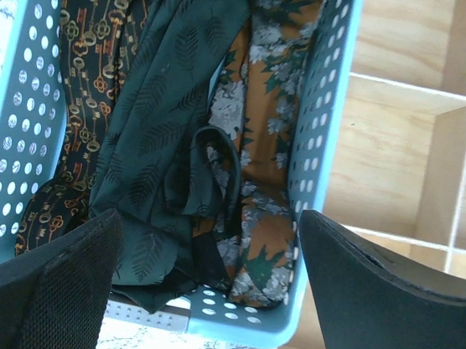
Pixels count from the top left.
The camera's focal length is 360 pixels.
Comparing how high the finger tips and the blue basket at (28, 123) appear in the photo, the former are lower.
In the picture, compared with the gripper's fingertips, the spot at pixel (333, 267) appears lower.
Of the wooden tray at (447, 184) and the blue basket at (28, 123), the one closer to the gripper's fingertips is the blue basket.
